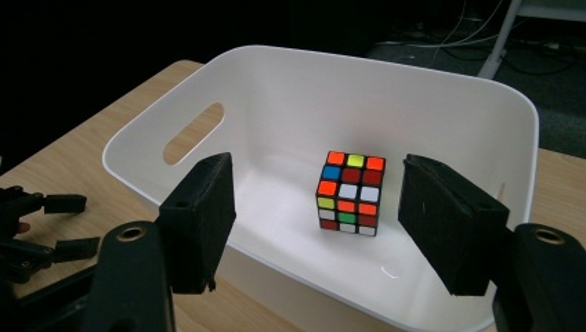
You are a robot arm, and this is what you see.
Query: Determine the physical width of the puzzle cube. Tell me briefly.
Result: Roughly 2.2 inches.
Query: The puzzle cube length? Answer in a sentence.
Result: It's 3.1 inches long.
